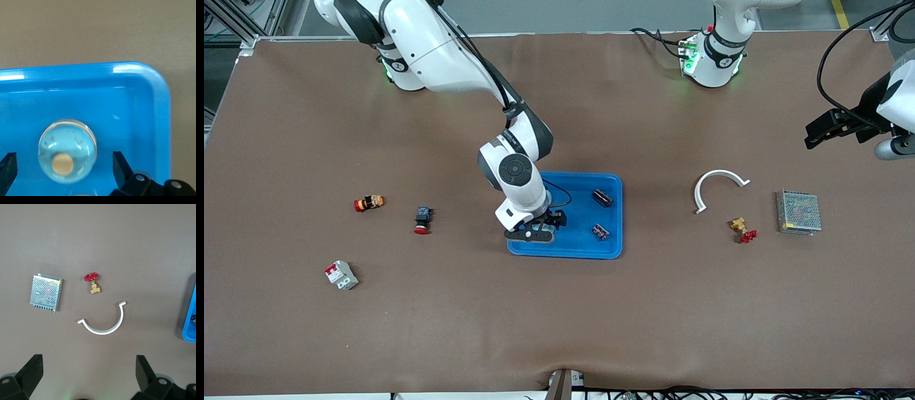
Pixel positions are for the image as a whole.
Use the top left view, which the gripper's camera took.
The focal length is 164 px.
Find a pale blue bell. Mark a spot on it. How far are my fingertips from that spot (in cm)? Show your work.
Where the fingertips would meet: pixel (64, 154), depth ≈ 16.4 cm
Pale blue bell: pixel (67, 151), depth ≈ 14.8 cm
Forward = object depth − fingertip depth = 14.8 − 16.4 = -1.6 cm
Right of the fingertips ≈ 0.3 cm
Down from the fingertips ≈ -0.9 cm
Total distance = √(forward² + right² + down²) = √((-1.6)² + 0.3² + (-0.9)²) = 1.9 cm
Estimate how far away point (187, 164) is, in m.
0.181
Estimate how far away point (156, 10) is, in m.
0.172
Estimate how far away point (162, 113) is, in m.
0.148
